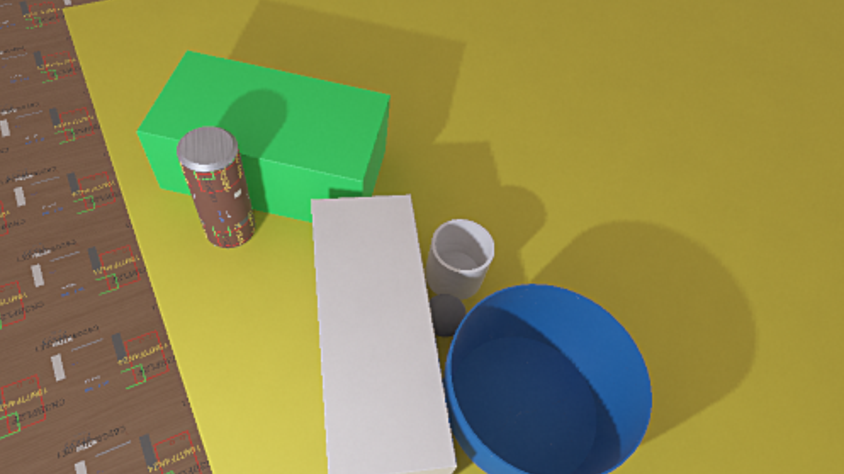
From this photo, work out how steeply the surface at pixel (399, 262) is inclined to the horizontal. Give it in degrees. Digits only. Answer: 0
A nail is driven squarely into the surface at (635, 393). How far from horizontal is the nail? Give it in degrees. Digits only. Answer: 3
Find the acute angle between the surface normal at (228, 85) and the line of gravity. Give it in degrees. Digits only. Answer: 0
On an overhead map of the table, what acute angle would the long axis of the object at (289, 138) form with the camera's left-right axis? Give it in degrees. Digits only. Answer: 11
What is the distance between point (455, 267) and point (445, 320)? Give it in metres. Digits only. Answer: 0.090
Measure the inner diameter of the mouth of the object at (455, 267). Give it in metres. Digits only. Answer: 0.057
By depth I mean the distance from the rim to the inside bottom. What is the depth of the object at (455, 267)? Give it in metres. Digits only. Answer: 0.056
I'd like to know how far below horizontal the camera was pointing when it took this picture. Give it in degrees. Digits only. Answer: 56
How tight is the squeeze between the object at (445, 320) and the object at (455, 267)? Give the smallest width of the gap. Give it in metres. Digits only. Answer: 0.009
